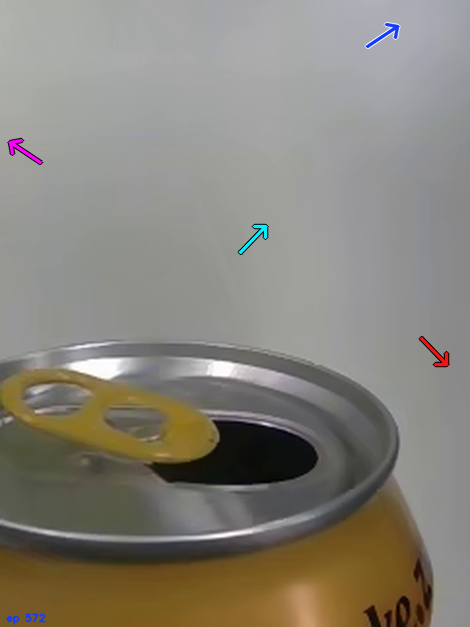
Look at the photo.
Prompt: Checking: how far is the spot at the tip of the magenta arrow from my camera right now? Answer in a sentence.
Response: From the lens, the spot at the tip of the magenta arrow is about 396 mm away.

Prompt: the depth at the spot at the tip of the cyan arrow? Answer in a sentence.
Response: From the viewpoint of this photo, the spot at the tip of the cyan arrow is 398 mm away.

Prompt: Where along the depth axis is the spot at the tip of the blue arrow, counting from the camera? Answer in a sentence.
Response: Looking through the camera, the spot at the tip of the blue arrow is about 493 mm away.

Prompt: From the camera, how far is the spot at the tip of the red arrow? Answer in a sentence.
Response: Measured from the camera, the spot at the tip of the red arrow is 376 mm away.

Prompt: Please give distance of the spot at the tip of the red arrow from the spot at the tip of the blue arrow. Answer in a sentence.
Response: In the real scene, the spot at the tip of the red arrow and the spot at the tip of the blue arrow are separated by 226 mm, point to point.

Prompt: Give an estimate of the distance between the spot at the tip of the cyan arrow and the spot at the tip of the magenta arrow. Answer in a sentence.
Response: The spot at the tip of the magenta arrow lies at a distance from the spot at the tip of the cyan arrow of about 136 mm.

